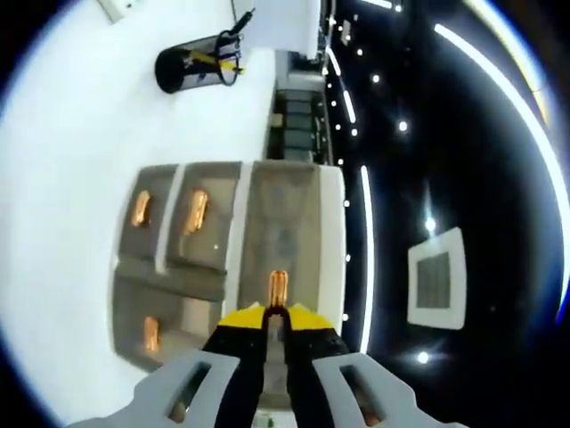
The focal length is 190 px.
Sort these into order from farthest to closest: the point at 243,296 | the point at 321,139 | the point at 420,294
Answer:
the point at 321,139, the point at 420,294, the point at 243,296

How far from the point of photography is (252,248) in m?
0.144

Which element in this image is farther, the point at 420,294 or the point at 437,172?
the point at 437,172

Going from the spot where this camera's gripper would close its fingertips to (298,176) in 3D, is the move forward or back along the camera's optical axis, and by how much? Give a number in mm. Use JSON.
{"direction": "forward", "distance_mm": 37}

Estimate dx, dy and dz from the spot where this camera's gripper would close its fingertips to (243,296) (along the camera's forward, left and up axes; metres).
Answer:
(0.005, 0.038, -0.002)

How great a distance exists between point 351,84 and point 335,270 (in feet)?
18.241

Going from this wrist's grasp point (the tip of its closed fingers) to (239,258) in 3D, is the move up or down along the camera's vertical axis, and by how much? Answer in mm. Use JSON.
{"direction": "up", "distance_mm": 26}

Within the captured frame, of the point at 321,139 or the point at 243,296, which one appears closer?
the point at 243,296

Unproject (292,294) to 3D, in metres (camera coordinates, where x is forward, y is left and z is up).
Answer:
(0.133, -0.010, -0.055)

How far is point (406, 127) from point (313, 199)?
11.002ft

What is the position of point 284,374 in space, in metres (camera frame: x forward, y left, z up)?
(0.111, -0.004, -0.119)

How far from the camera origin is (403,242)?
2.545 m

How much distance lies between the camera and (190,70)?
16.9 centimetres

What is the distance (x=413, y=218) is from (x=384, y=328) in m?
1.949

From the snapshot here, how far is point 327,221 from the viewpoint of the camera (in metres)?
0.150

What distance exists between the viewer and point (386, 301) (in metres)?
2.697

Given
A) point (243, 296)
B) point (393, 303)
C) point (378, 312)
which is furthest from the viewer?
point (378, 312)

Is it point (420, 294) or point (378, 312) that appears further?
point (378, 312)

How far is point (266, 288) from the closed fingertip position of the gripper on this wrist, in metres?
0.022

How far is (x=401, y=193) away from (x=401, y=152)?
0.732 meters

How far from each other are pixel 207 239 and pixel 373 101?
4.568m

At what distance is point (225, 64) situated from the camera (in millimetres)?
155

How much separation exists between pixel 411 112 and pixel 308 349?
11.374ft

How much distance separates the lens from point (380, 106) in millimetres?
2975

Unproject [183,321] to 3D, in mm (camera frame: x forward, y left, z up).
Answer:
(127, 80, -84)

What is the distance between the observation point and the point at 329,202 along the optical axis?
155 millimetres

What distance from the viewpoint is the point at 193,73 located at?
6.76 inches
